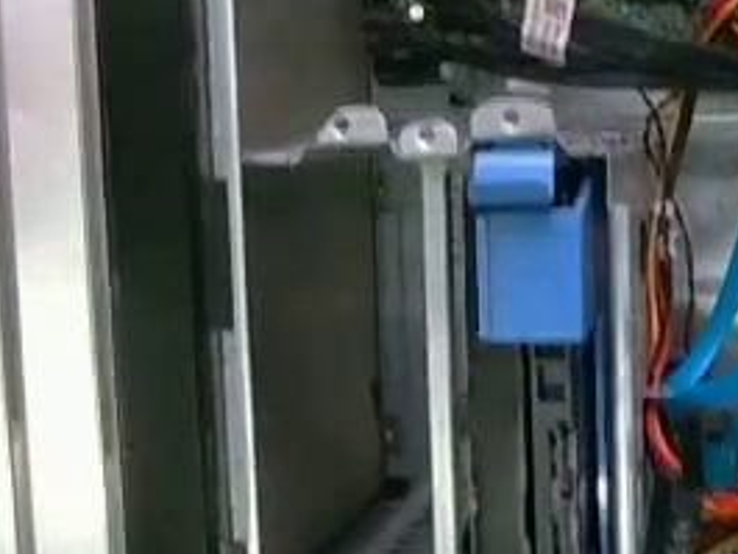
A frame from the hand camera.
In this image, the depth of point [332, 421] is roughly 13.4in.
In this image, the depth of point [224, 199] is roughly 9.2in.
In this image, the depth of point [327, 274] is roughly 13.5in.
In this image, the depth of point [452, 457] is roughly 9.4in.
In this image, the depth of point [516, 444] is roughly 9.2in.
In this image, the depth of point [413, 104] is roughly 14.9in.
